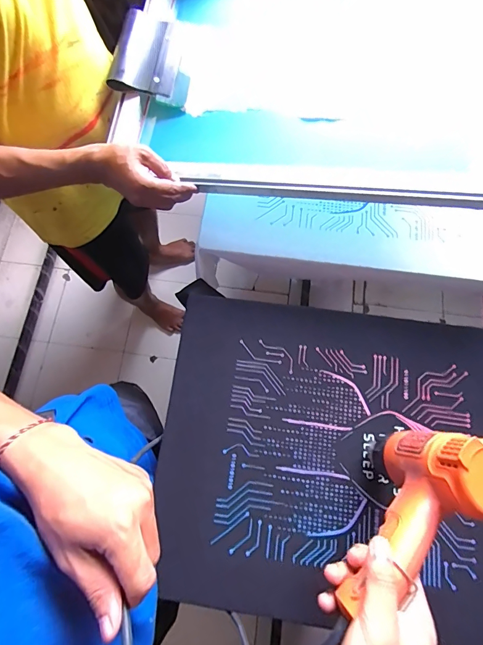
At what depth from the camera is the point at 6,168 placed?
1.513 feet

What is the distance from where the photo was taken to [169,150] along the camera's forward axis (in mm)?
565

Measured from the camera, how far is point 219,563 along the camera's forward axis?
0.527 m

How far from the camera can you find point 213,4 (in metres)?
0.578

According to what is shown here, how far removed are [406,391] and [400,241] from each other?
236mm

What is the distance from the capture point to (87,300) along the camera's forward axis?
5.199ft

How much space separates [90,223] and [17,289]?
1.147m

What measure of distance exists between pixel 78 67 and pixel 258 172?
0.306 m

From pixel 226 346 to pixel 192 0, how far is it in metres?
0.641

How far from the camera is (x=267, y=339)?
560 millimetres

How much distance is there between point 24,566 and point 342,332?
442 mm

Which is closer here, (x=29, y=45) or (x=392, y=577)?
(x=392, y=577)

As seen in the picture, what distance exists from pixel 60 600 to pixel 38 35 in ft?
2.009

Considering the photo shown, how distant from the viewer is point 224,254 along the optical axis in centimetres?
59.5

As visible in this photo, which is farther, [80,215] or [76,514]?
[80,215]

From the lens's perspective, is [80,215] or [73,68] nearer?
[73,68]

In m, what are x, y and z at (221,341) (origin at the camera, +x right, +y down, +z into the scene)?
(-0.031, 0.023, 0.565)

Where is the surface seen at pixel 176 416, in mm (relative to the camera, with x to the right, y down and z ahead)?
(-96, 132, 558)

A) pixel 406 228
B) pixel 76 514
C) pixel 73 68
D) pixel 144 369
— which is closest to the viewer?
pixel 76 514

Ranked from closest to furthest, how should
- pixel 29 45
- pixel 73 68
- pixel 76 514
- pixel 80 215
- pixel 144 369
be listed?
pixel 76 514, pixel 29 45, pixel 73 68, pixel 80 215, pixel 144 369

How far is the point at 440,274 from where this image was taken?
56.6 centimetres

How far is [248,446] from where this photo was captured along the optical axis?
0.542 meters

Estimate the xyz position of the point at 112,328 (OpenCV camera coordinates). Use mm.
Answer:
(-542, 7, 1542)
